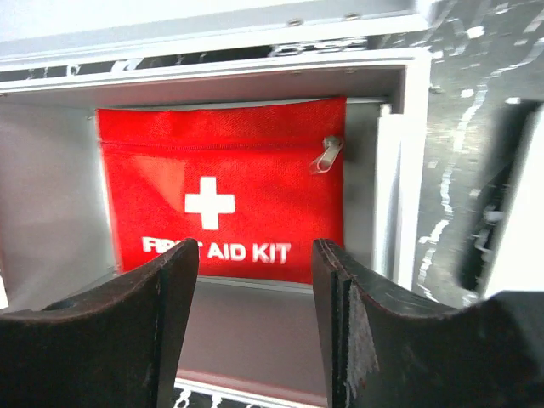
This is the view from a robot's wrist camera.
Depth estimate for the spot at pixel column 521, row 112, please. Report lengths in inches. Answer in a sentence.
The z-distance from the camera to the spot at pixel column 521, row 112 is 8.2 in.

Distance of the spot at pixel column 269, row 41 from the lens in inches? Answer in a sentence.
From the viewpoint of this photo, the spot at pixel column 269, row 41 is 5.1 in away.

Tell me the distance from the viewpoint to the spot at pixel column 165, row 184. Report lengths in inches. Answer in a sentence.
The photo places the spot at pixel column 165, row 184 at a depth of 9.6 in.

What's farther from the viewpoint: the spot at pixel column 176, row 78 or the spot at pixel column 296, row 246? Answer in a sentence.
In terms of distance to the camera, between the spot at pixel column 176, row 78 and the spot at pixel column 296, row 246 the larger belongs to the spot at pixel column 296, row 246.

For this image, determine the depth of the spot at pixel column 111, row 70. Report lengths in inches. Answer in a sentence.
Seen from the camera, the spot at pixel column 111, row 70 lies at a depth of 6.1 in.

